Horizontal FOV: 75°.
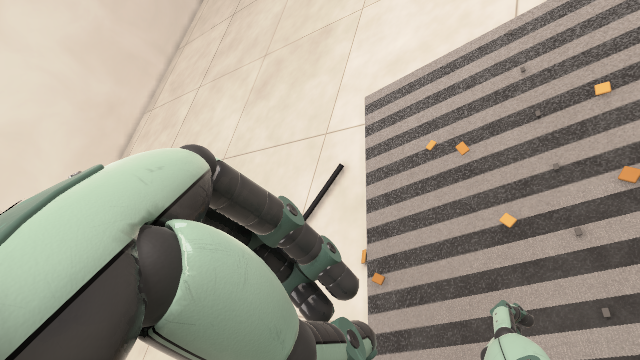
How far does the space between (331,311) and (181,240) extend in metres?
0.09

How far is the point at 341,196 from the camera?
1.01 m

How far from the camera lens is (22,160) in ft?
6.53

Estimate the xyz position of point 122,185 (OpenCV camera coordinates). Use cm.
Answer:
(-3.8, 0.1, 8.1)

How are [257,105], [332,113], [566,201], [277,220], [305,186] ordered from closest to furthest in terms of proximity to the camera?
1. [277,220]
2. [566,201]
3. [305,186]
4. [332,113]
5. [257,105]

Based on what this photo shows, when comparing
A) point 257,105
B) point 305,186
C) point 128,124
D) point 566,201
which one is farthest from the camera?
point 128,124

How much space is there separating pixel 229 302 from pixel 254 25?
2.06m

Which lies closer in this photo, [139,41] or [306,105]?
[306,105]

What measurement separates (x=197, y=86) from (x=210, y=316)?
7.037ft

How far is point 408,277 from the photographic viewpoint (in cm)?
77.1

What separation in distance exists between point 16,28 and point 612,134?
2464 millimetres

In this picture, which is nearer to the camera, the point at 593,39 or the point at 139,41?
the point at 593,39

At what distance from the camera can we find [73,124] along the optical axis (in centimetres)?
216.9

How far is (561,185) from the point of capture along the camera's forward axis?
0.67 metres

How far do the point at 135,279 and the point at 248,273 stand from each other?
0.02 meters

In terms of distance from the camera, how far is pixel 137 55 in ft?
8.08

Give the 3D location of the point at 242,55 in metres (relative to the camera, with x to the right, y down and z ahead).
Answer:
(-0.349, -0.561, 1.884)

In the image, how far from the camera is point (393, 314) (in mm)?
755

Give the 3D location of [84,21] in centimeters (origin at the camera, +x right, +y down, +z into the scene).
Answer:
(-127.7, -85.9, 226.5)

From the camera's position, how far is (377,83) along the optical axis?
1.13m

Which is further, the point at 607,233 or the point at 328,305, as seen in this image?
the point at 607,233

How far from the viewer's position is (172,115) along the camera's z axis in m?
2.11

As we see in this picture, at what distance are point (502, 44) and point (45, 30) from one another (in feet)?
7.27
